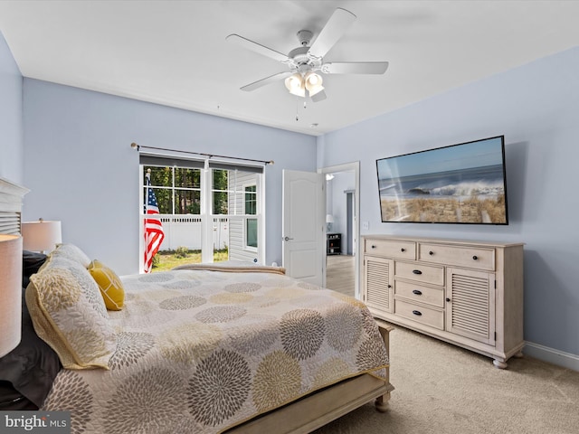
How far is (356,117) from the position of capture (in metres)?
4.36

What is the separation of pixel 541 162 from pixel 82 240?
4.66m

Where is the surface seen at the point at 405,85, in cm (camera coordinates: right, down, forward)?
(125, -141, 325)

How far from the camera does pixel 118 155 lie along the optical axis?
140 inches

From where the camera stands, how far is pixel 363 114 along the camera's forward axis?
421cm

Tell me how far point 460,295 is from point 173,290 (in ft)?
8.43

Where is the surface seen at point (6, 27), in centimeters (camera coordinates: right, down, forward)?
(-210, -141, 225)

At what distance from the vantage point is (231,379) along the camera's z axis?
140 centimetres

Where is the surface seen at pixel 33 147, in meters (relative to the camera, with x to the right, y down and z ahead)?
(-2.61, -0.71, 3.09)

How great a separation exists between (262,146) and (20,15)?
298cm

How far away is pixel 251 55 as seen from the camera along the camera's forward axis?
8.65 feet

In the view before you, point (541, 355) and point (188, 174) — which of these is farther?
point (188, 174)

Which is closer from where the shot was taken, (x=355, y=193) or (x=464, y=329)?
(x=464, y=329)

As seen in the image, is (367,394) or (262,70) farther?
(262,70)

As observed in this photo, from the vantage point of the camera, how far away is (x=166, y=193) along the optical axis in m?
4.00

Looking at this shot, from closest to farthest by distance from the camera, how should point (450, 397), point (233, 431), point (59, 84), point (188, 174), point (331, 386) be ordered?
point (233, 431), point (331, 386), point (450, 397), point (59, 84), point (188, 174)

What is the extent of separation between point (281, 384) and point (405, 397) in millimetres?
1186

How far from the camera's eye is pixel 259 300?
199cm

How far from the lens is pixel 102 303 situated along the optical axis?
1.52 m

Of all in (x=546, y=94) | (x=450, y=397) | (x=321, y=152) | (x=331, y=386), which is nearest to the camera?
(x=331, y=386)

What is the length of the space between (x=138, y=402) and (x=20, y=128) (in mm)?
3038

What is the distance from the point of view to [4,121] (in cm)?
231

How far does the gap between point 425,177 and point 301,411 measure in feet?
9.39
